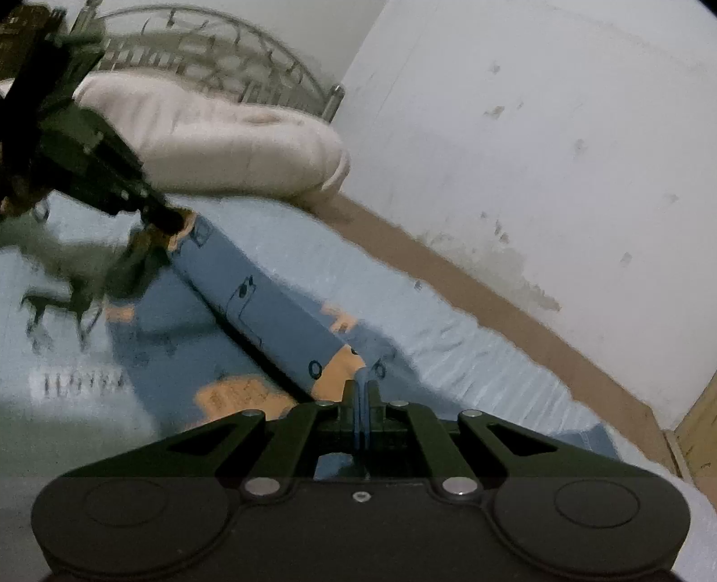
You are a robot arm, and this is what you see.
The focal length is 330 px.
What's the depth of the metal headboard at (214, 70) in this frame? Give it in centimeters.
Approx. 120.7 centimeters
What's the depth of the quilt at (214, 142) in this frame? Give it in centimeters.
Approx. 54.3 centimeters
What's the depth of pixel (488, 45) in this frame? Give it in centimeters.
Approx. 122.4 centimeters
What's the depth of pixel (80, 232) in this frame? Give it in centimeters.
Approx. 28.1 centimeters
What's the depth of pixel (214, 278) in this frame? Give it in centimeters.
Approx. 24.1 centimeters
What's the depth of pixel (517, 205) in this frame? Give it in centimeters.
Approx. 123.8 centimeters
